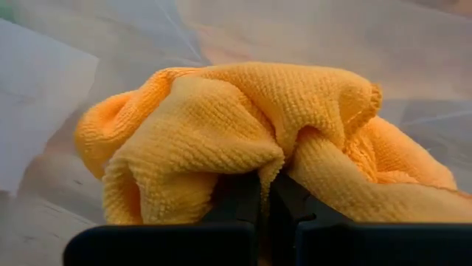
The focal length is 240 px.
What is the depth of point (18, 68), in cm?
19.5
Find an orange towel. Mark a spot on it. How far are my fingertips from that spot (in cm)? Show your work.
Where the fingertips would meet: at (264, 174), depth ≈ 10.9 cm
Orange towel: at (237, 118), depth ≈ 8.6 cm
Ahead = object depth − fingertip depth = 8.6 − 10.9 = -2.3 cm
Right of the fingertips ≈ -1.2 cm
Down from the fingertips ≈ -2.4 cm
Total distance = √(ahead² + right² + down²) = √((-2.3)² + (-1.2)² + (-2.4)²) = 3.5 cm
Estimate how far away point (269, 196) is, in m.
0.08
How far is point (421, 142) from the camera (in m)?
0.15
